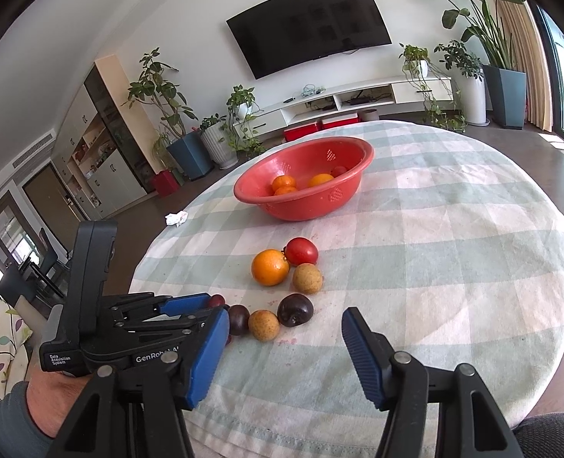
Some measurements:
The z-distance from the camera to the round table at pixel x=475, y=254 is 16.2 cm.
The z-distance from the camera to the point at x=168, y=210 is 230.1 cm.
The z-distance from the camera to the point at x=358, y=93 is 183.9 cm.
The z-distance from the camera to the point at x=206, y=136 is 222.2 cm.
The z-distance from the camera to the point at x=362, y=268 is 20.8 cm.
